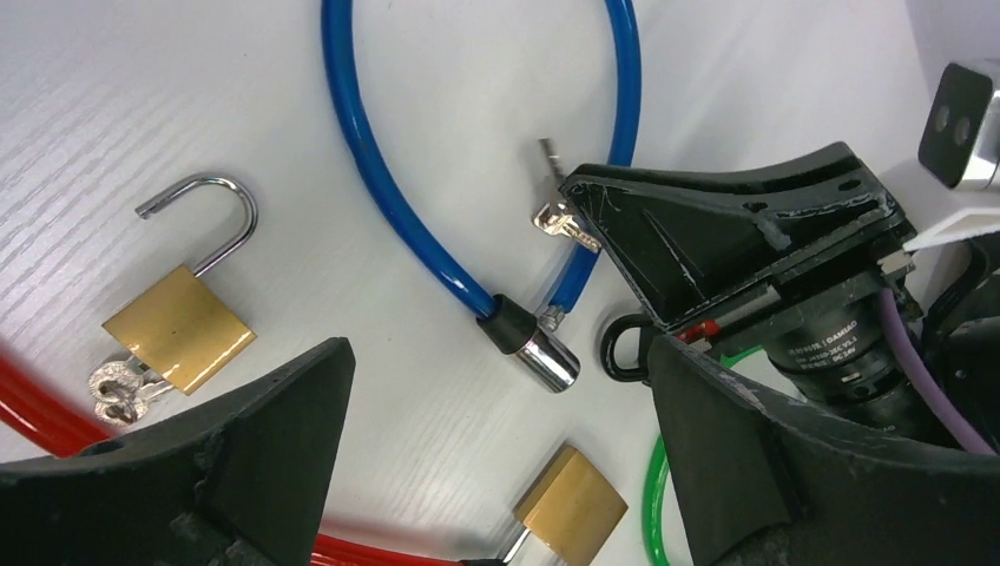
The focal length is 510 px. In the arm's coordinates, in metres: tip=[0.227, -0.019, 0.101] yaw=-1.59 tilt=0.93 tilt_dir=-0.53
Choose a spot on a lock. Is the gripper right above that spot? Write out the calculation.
Lock: at (182, 335)
Going straight down, the gripper lands at: (385, 307)
Offset right in the image ~ -0.078 m
Offset up in the image ~ 0.000 m
Image right, in the arm's axes = (cos(yaw), sin(yaw)) = (cos(-1.59), sin(-1.59)) = (-0.019, -1.000)
Image up, in the arm's axes = (-sin(yaw), cos(yaw)) = (1.000, -0.019)
Move = offset right * image right + offset up * image up = -0.078 * (-0.019, -1.000) + 0.000 * (1.000, -0.019) = (0.001, 0.078) m
Goal = tip + move = (0.227, -0.019) + (0.001, 0.078) = (0.228, 0.059) m
Length of the move = sqrt(0.001**2 + 0.078**2) = 0.078 m
Lined up (within 0.02 m)? 0.078 >= 0.02, so no
